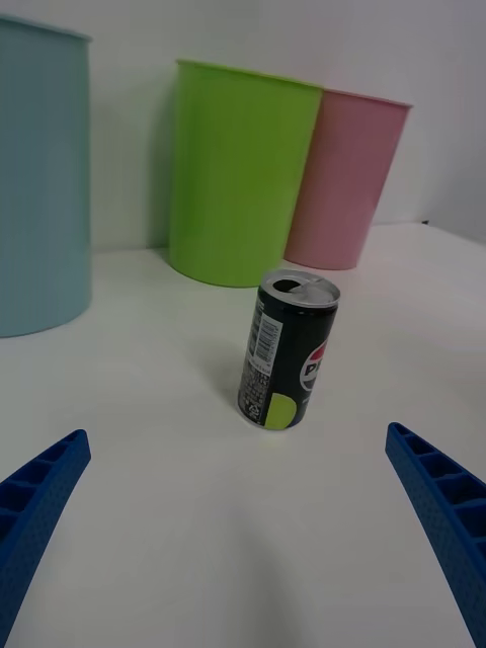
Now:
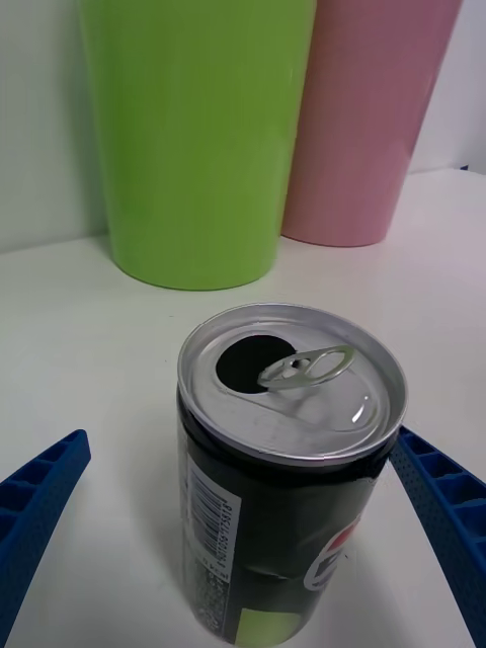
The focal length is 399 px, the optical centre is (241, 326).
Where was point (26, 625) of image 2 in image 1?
[166, 413]
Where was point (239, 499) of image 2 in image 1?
[282, 324]
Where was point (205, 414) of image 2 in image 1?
[272, 294]
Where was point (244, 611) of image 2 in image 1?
[273, 394]
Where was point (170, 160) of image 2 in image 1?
[224, 203]
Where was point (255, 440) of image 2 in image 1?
[289, 301]
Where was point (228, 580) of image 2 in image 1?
[269, 374]
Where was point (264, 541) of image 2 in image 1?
[288, 346]
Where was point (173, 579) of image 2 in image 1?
[232, 406]
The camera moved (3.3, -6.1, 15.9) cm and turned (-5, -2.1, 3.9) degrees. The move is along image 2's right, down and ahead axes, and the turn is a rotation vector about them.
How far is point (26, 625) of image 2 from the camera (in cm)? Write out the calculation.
In image 1: (166, 413)
Lens distortion: small
Without the rotation = (166, 413) rotated by (5, 2.1, -3.9) degrees = (187, 381)
Disparity in y = 381 - 625 = -244 px
Pixels from centre = 381 - 326 = 55 px
Depth = (focal length * move down - pixels from centre * move ahead) / disparity = (399 * (-6.1) - 55 * 15.9) / (-244) = (-2433.9 - 874.5) / (-244) = -3308.4 / (-244) = 13.6 cm
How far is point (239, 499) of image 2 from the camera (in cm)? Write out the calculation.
In image 1: (282, 324)
Lens distortion: small
Without the rotation = (282, 324) rotated by (5, 2.1, -3.9) degrees = (296, 286)
Disparity in y = 286 - 499 = -213 px
Pixels from centre = 286 - 326 = -40 px
Depth = (focal length * move down - pixels from centre * move ahead) / disparity = (399 * (-6.1) - (-40) * 15.9) / (-213) = (-2433.9 - (-636)) / (-213) = -1797.9 / (-213) = 8.4 cm
